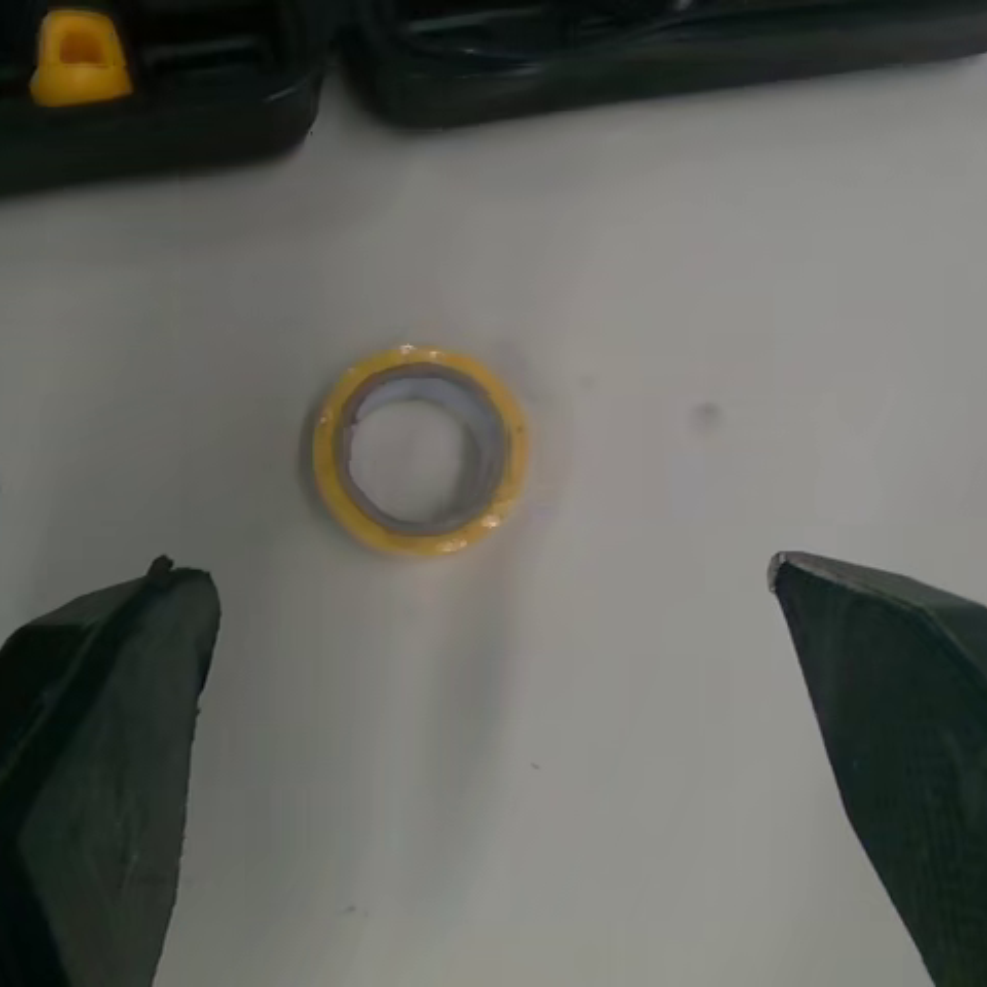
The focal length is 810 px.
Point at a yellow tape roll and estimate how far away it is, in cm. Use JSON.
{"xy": [457, 381], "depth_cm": 18.7}
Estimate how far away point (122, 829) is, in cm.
6.9
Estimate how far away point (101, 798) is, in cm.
6.5
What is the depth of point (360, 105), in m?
0.199
